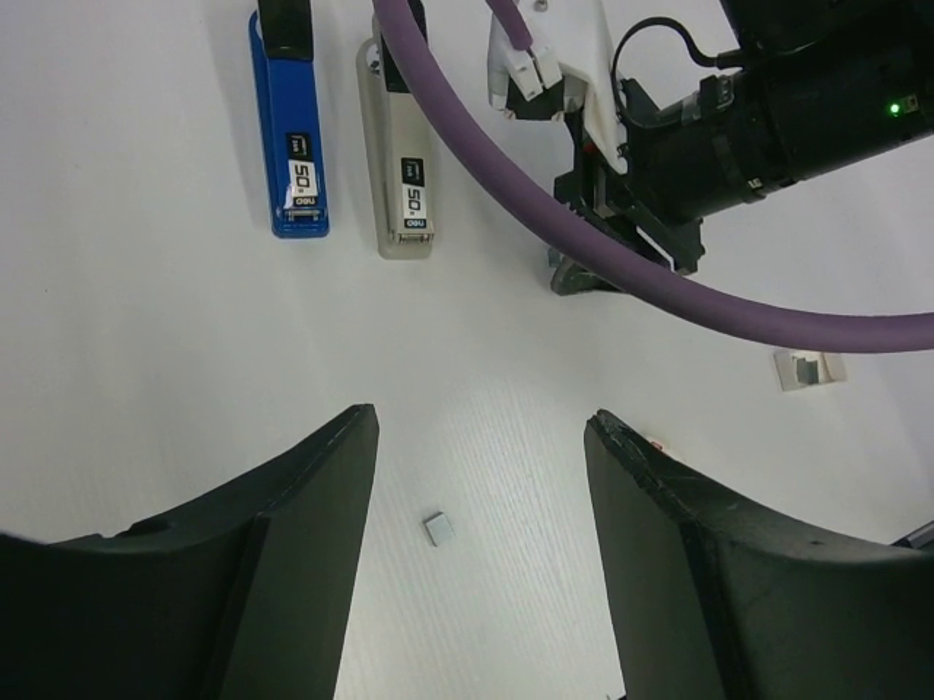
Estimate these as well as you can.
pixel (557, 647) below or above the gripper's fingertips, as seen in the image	below
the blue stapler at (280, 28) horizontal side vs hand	left
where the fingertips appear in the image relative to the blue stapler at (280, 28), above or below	below
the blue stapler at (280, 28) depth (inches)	12
